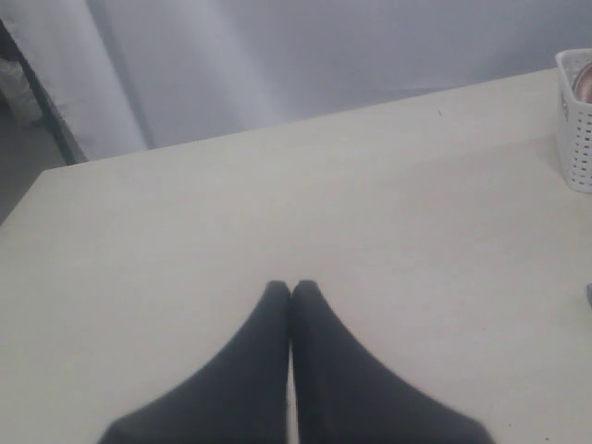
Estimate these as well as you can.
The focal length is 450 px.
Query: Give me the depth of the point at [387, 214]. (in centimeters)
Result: approx. 45.0 cm
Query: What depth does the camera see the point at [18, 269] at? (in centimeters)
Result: approx. 48.8 cm
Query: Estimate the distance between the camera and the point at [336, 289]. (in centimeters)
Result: approx. 38.1 cm
